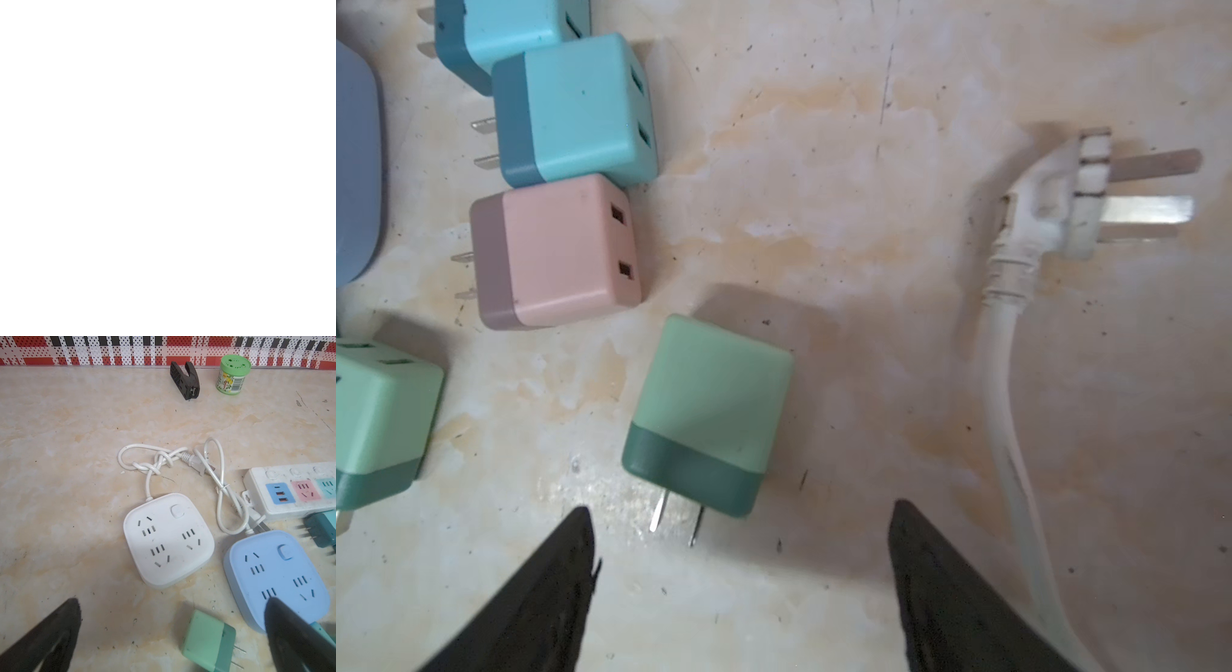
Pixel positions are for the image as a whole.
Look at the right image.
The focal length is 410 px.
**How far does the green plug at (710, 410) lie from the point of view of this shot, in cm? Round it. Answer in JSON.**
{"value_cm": 11}

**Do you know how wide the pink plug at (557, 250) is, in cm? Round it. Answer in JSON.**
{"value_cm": 5}

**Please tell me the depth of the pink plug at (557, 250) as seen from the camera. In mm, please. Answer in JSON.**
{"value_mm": 126}

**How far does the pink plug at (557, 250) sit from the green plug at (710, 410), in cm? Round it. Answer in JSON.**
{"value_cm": 7}

